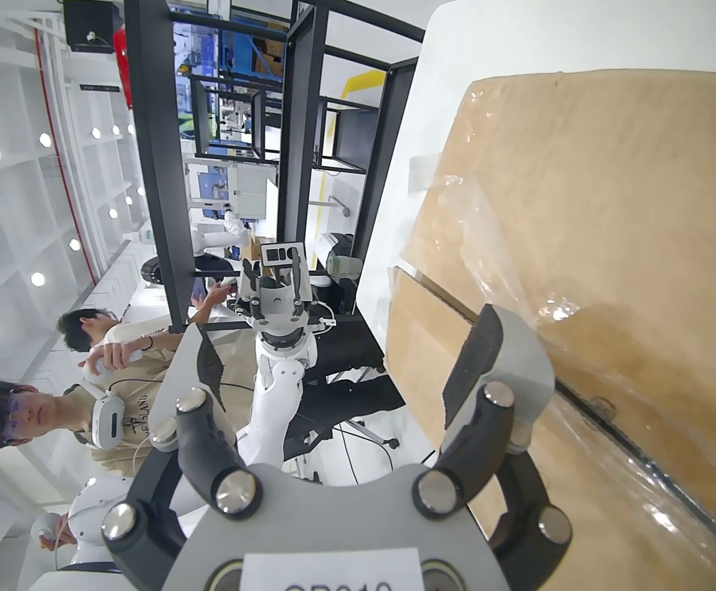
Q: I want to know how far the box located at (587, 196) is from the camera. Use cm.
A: 10.6 centimeters
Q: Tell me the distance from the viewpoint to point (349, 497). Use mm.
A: 63 millimeters
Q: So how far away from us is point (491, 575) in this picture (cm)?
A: 4.8 centimeters
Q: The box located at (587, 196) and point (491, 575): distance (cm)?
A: 13.3 centimeters
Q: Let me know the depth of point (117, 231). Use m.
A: 4.792 meters
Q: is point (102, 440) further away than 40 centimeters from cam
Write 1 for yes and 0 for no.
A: 1
